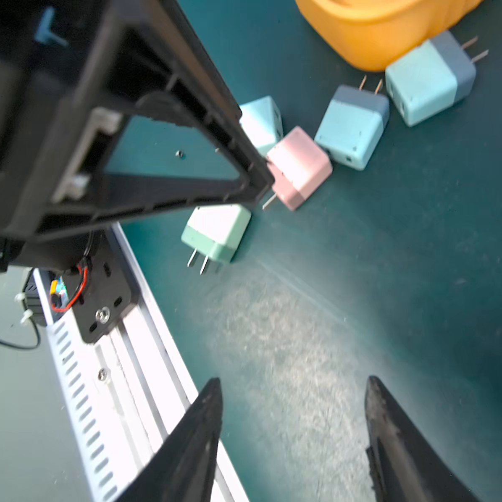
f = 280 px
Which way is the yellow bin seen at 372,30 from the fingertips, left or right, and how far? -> Right: 4.9 centimetres.
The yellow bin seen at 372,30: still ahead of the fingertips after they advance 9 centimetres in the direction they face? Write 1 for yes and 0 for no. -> 1
